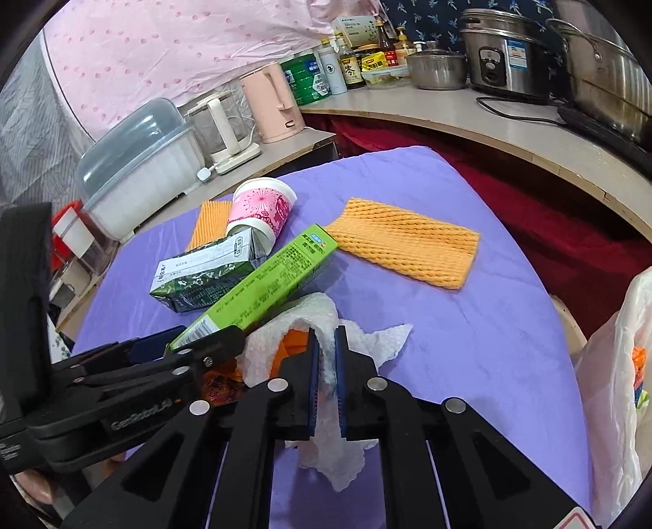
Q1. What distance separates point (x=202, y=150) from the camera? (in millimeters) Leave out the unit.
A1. 609

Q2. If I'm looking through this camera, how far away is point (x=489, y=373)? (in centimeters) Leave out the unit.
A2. 13.0

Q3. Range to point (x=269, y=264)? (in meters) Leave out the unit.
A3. 0.175

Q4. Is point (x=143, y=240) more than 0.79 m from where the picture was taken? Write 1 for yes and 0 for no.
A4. 0

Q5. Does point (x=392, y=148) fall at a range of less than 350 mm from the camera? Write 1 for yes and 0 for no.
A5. 0

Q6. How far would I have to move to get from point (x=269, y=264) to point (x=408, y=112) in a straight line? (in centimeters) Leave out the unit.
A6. 43.4

